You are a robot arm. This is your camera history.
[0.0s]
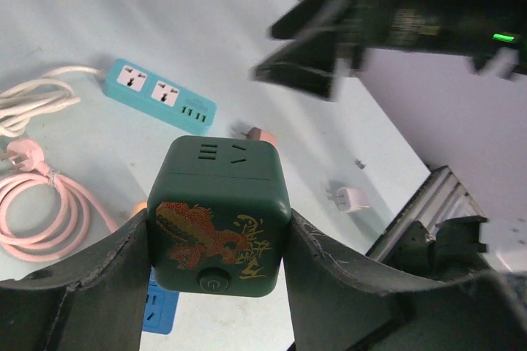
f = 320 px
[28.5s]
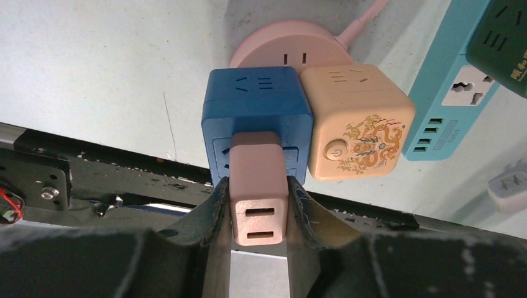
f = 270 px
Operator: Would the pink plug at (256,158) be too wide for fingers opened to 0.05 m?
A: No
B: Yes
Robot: A
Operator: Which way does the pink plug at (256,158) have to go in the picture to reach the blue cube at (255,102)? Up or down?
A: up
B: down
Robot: A
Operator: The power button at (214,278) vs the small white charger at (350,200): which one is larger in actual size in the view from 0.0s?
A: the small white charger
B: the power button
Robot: A
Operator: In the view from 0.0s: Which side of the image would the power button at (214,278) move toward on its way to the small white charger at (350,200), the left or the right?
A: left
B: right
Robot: B
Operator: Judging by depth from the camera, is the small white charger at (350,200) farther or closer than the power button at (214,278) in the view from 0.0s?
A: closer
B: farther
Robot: B
